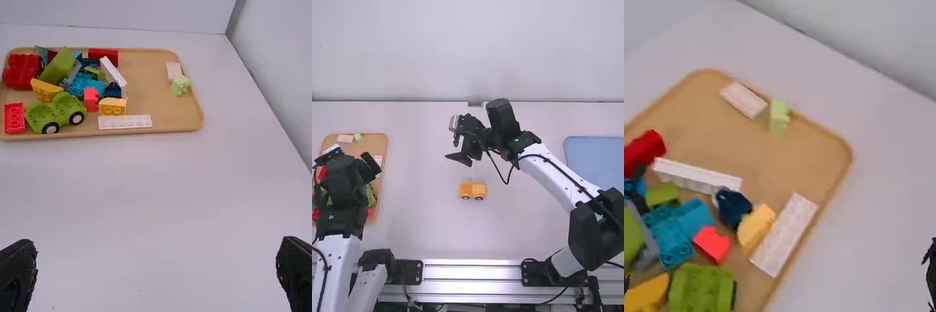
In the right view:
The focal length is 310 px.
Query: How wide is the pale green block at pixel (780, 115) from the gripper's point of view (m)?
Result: 0.026 m, roughly.
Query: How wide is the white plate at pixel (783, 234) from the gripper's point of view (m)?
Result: 0.033 m, roughly.
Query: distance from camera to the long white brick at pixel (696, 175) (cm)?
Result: Somewhere near 33.3 cm.
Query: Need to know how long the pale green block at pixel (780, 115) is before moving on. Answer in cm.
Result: That's around 4.4 cm.
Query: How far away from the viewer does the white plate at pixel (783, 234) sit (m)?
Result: It's roughly 0.340 m from the lens.
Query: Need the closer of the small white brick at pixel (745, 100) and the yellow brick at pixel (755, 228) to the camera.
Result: The yellow brick, I think.
